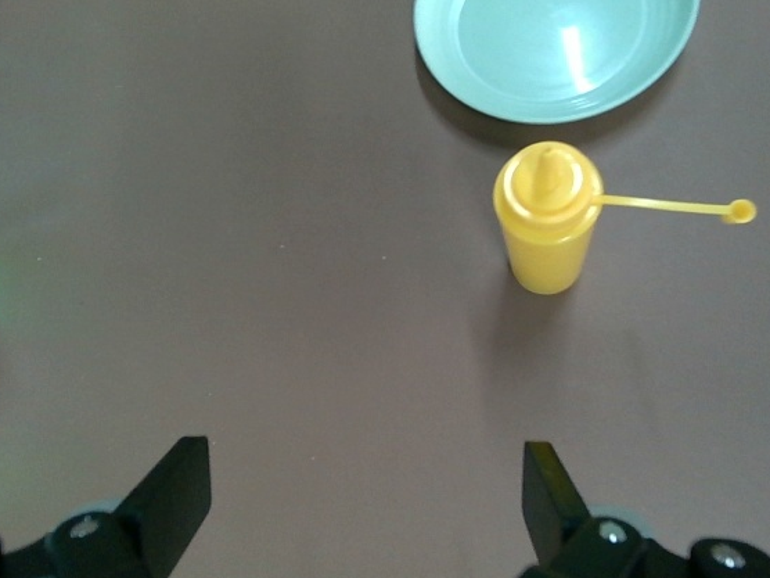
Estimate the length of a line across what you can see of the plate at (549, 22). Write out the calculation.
Actual size ≈ 19.5 cm
Edges: (414, 22), (694, 22)
Apparent size = 694 - 414 = 280 px
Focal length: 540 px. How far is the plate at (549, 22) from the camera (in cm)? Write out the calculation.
Distance from the camera = focal length × actual size / apparent size = 540 × 19.5 / 280 = 37.6 cm
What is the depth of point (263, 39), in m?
0.47
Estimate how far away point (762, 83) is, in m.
0.36
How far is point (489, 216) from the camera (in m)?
0.39
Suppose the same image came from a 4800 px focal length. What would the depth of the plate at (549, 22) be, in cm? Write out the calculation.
Distance from the camera = focal length × actual size / apparent size = 4800 × 19.5 / 280 = 334.3 cm
